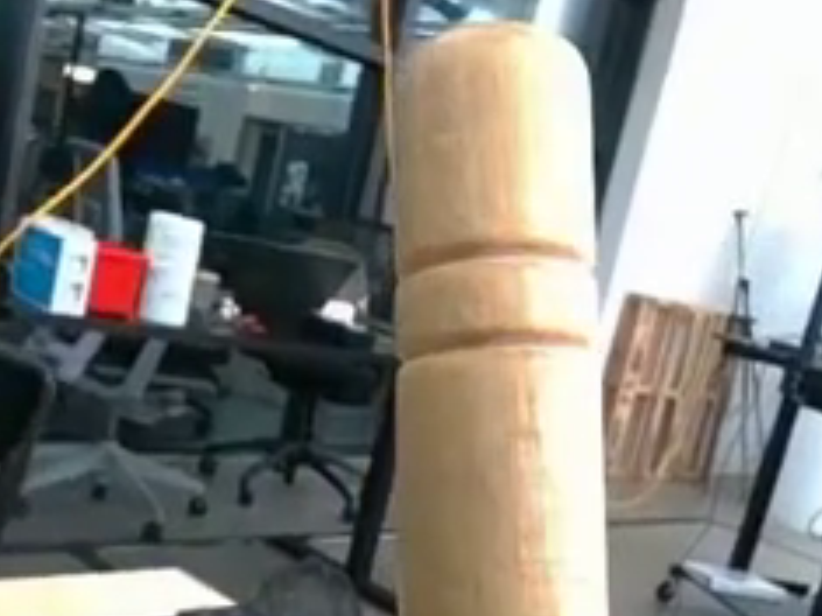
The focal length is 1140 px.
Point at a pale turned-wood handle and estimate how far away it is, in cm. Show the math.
Pixel: (508, 516)
Edge pixels: (401, 568), (607, 564)
Size in the image = sqrt((607 - 401)^2 + (568 - 564)^2) = 206 px
Real size: about 1.6 cm
Depth = focal length * real size / size in the image = 1140 * 1.6 / 206 = 8.9 cm
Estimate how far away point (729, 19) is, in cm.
521.7
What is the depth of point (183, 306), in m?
2.33
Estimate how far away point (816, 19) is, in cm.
522.9
